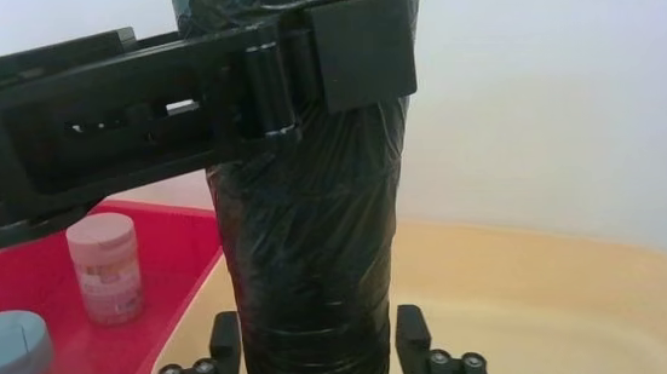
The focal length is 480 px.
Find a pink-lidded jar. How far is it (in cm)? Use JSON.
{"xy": [102, 242], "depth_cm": 35.1}
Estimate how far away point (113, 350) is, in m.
0.364
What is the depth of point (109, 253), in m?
0.356
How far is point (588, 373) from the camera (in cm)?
36.0
